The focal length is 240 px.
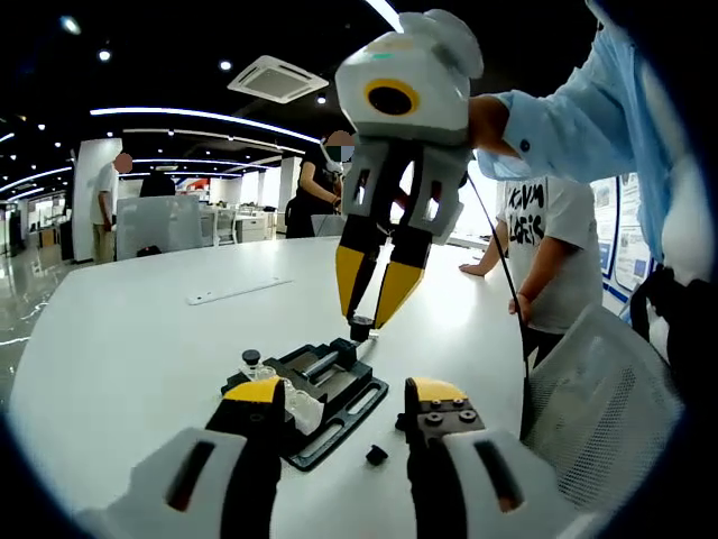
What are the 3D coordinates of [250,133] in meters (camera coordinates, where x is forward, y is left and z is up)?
(4.392, 2.356, 3.246)

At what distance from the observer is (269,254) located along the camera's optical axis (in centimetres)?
91.9

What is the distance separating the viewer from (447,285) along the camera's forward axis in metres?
0.719

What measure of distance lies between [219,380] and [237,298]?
0.267 meters

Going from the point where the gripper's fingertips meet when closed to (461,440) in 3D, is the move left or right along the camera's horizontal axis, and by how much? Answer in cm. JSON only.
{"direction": "right", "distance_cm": 3.0}

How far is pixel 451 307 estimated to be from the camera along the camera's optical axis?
0.541 meters

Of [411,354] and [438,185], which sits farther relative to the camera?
[411,354]

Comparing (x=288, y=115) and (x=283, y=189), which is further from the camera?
(x=283, y=189)

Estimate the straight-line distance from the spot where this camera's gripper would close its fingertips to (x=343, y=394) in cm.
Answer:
12.7

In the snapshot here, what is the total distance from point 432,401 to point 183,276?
695 mm

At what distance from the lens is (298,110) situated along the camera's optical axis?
11.577 feet

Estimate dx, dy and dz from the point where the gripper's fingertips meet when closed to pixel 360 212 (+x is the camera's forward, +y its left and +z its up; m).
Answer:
(0.038, -0.002, 0.099)

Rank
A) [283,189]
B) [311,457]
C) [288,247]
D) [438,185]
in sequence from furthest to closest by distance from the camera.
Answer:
[283,189] > [288,247] > [311,457] > [438,185]

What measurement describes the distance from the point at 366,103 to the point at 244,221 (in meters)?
3.579

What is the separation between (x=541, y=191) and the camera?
481 millimetres

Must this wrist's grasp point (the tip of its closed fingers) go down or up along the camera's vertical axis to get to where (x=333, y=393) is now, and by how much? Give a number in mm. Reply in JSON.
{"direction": "down", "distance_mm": 62}

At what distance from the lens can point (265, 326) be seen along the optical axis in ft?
1.235

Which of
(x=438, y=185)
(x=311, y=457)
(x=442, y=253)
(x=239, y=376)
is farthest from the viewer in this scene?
(x=442, y=253)

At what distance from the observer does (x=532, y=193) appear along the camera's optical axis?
523 millimetres

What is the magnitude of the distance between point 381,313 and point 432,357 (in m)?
0.235

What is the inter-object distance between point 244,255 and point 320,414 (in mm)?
813

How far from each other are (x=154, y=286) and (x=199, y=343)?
0.327 m

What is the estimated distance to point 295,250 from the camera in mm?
1033

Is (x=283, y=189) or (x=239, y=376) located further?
(x=283, y=189)

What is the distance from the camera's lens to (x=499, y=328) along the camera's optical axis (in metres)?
0.434

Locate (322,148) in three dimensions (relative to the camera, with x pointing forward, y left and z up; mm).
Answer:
(1508, 216, 888)

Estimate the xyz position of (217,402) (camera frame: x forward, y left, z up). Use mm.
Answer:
(197, 146, -139)
